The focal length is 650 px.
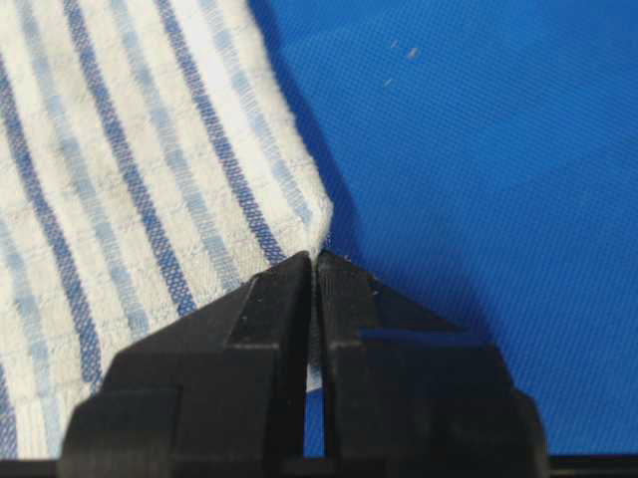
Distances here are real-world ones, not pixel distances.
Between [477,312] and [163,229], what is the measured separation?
87 mm

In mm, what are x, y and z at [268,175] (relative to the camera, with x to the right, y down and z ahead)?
(-13, -20, 178)

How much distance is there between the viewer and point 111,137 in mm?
176

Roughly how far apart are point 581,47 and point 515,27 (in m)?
0.02

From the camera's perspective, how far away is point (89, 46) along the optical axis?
181mm

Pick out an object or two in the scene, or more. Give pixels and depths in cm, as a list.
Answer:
- towel (130,178): 18.2 cm

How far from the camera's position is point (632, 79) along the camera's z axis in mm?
172

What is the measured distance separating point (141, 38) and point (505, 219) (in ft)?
0.36

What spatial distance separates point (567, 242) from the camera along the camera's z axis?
16.6 cm

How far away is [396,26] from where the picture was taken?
0.18 meters

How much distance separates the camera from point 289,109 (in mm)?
181

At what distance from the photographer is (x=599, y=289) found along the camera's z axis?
16.3 centimetres

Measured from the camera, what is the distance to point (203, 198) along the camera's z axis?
180 mm

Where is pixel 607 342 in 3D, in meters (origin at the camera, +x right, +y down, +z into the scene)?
(0.072, 0.023, 0.160)
